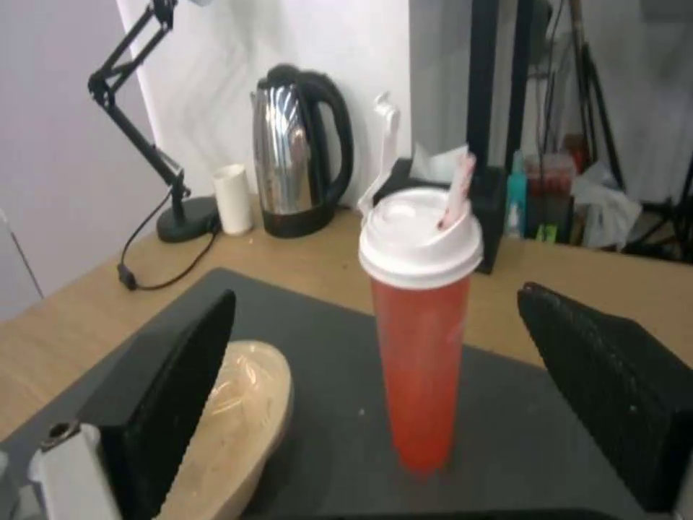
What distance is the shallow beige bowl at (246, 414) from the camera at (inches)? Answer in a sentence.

In camera coordinates, the shallow beige bowl at (246, 414) has a depth of 14.2 inches.

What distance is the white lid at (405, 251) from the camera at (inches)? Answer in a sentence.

In camera coordinates, the white lid at (405, 251) has a depth of 9.3 inches.

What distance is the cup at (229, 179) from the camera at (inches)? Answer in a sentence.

In camera coordinates, the cup at (229, 179) has a depth of 27.2 inches.

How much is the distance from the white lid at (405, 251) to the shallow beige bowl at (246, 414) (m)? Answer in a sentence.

The direct distance between the white lid at (405, 251) and the shallow beige bowl at (246, 414) works out to 0.228 metres.

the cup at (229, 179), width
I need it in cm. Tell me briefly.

In reality, the cup at (229, 179) is 6.5 centimetres wide.

